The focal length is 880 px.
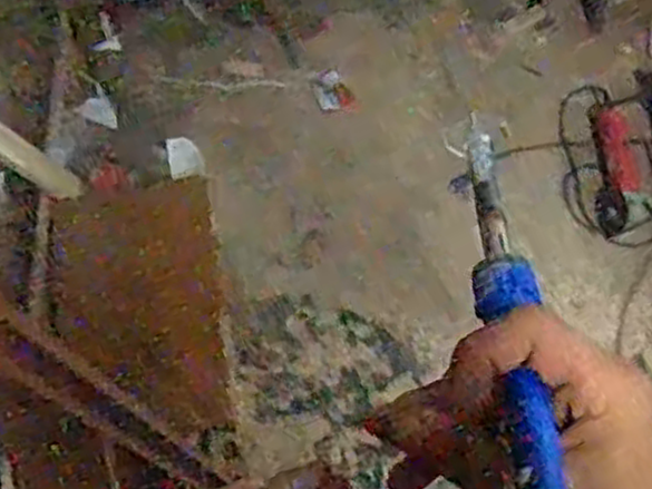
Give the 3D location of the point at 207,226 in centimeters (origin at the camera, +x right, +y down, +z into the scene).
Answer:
(-25.0, -3.8, 189.5)

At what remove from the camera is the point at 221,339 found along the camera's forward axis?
178.9 cm

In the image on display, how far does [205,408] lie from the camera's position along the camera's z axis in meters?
1.71

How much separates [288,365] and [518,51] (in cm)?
86.6

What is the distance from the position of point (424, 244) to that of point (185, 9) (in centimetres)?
73.5

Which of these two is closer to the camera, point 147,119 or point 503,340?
point 503,340

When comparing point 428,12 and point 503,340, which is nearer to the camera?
point 503,340

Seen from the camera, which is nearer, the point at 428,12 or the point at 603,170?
the point at 603,170

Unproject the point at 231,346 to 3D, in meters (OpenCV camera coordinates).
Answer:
(-0.189, 0.206, 1.777)

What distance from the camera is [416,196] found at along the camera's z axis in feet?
6.19

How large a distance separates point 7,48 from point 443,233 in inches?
39.39

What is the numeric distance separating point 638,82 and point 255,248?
876 mm

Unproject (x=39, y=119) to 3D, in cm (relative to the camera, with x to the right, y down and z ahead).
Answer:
(-60.9, -26.6, 192.0)

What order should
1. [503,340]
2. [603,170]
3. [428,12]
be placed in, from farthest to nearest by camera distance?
[428,12]
[603,170]
[503,340]

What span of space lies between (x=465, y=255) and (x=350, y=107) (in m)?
0.43

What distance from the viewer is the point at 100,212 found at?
1.87 m

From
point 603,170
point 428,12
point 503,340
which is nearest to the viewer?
point 503,340

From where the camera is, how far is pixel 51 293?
180.9 centimetres

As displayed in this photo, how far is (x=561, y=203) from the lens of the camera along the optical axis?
1.79m

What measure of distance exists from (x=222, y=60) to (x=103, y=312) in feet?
2.00

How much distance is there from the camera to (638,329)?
1.69 meters

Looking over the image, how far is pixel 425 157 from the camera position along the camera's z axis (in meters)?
1.90

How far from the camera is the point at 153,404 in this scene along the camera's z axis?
5.606 ft
